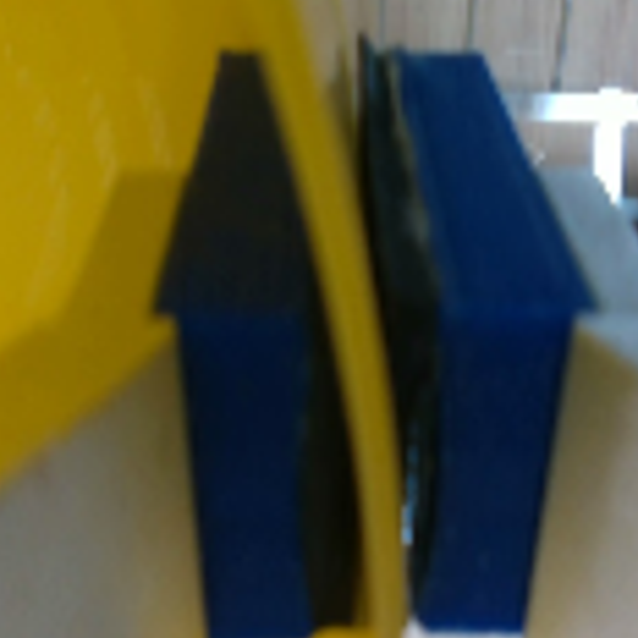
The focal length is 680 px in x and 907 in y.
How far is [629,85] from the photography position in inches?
9.94

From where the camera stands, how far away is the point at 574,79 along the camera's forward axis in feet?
0.829

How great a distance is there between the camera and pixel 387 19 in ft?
0.835

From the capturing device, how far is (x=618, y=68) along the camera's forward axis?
0.249 meters

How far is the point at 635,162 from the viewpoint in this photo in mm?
258
